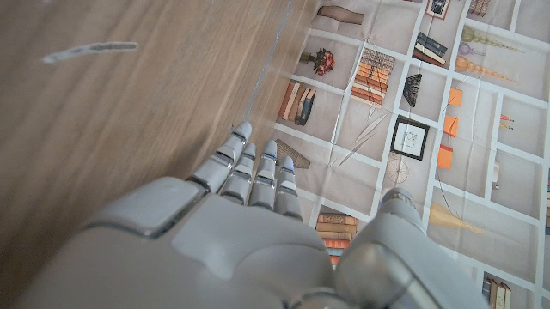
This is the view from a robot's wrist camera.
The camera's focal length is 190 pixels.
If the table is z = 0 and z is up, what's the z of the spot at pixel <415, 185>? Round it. The spot at pixel <415, 185> is 44 centimeters above the table.
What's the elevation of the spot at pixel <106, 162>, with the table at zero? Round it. Measured up from the table, the spot at pixel <106, 162> is at 0 centimeters.
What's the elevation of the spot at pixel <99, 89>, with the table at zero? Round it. The spot at pixel <99, 89> is 0 centimeters above the table.
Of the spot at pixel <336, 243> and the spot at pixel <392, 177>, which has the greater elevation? The one that's higher is the spot at pixel <392, 177>.
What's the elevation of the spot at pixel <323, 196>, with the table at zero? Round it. Measured up from the table, the spot at pixel <323, 196> is at 20 centimeters.
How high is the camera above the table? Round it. The lens's height over the table is 9 centimeters.
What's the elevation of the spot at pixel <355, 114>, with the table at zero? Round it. Relative to the table, the height of the spot at pixel <355, 114> is 23 centimeters.
